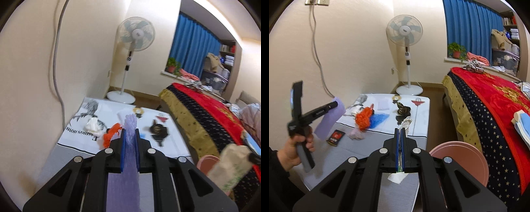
1. Q: distance between pixel 146,138 and the white tissue @ 93,126? (in inches) Number only.
7.8
2. Depth estimate for the white tissue @ 93,126, please. (in inches) Number only.
12.9
3. How far into the scene is pixel 146,138, counting from the camera? (in inches) Number only.
14.5
